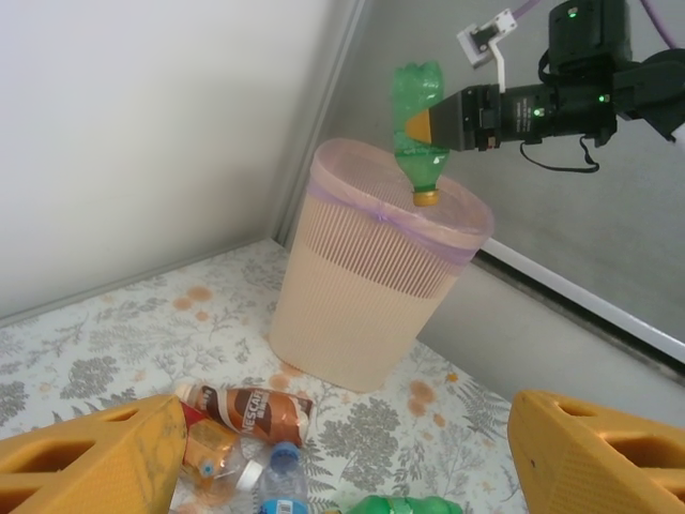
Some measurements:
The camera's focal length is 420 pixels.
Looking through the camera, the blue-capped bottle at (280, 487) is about 445 mm away.
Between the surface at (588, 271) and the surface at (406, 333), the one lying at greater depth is the surface at (588, 271).
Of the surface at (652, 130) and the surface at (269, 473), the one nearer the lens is the surface at (269, 473).
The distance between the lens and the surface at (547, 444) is 78 mm.
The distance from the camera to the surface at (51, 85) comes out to 476 mm.
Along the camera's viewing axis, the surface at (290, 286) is 587 mm out.
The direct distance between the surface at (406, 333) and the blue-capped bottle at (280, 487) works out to 248 mm.
